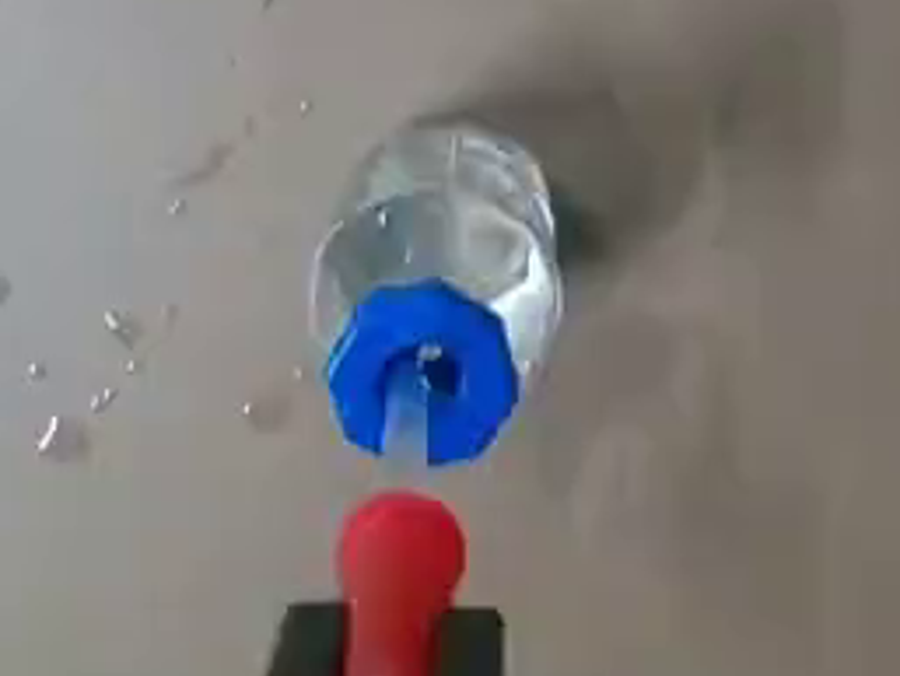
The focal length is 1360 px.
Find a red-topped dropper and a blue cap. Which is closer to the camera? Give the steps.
Red-topped dropper: pixel (404, 551), depth ≈ 15.9 cm
Blue cap: pixel (425, 334), depth ≈ 24.8 cm
Comparison: 15.9 < 24.8
Closer: red-topped dropper
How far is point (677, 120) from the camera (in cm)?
34.4
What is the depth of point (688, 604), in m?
0.39
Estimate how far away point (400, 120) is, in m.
0.34
